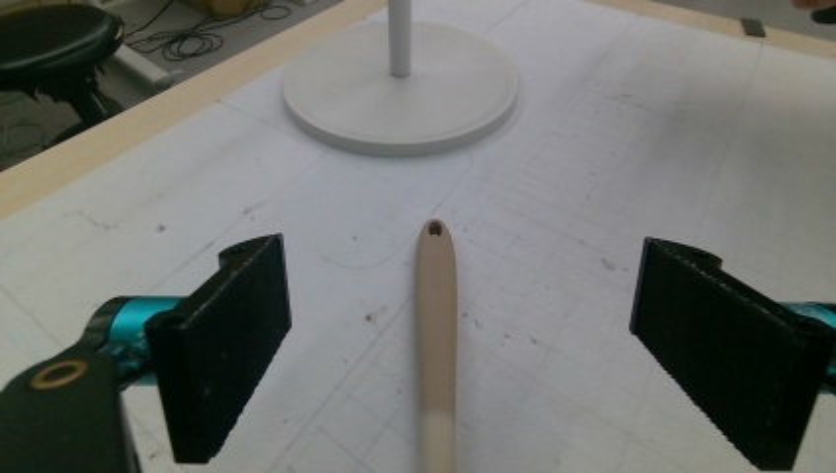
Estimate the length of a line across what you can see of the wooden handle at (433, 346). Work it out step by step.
Physical size ≈ 1.8 cm
Endpoints: (418, 346), (456, 346)
Size in the image = 456 − 418 = 38 px
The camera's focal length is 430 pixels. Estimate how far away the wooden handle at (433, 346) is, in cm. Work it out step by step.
Distance = focal length × physical size ÷ size in the image = 430 × 1.8 ÷ 38 = 20.4 cm
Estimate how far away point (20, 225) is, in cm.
27.6
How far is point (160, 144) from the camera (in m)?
0.335
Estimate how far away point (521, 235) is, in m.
0.271
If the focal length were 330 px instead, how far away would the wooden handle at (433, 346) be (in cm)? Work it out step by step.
Distance = focal length × physical size ÷ size in the image = 330 × 1.8 ÷ 38 = 15.6 cm
